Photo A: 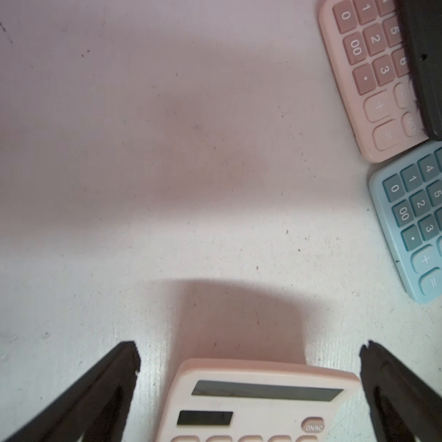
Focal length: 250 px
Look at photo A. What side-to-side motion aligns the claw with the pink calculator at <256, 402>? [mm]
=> right 6 mm
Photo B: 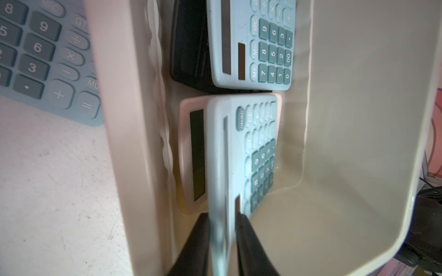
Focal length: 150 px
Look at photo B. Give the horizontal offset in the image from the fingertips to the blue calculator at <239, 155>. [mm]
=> right 13 mm
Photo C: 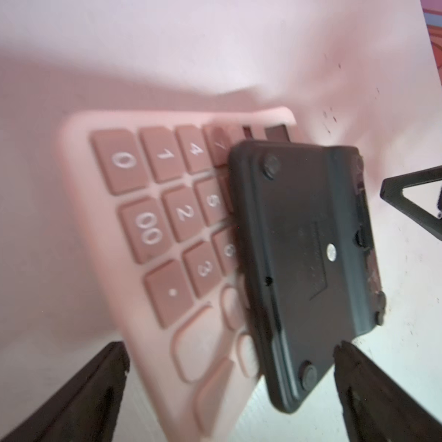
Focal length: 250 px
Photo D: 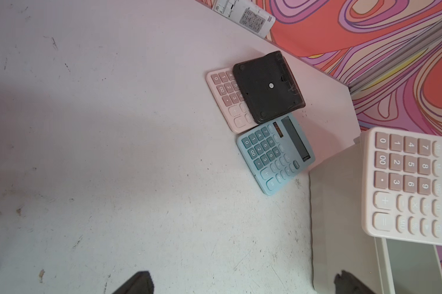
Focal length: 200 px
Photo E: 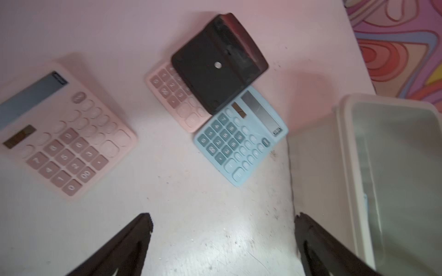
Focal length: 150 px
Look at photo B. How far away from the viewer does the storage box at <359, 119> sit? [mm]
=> 166 mm
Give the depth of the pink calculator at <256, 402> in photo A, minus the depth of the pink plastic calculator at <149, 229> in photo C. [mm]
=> 77 mm
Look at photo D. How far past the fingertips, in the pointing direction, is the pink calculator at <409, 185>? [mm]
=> 134 mm
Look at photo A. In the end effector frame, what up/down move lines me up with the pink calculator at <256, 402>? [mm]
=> down 86 mm
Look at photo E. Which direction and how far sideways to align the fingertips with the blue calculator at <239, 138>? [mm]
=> right 32 mm
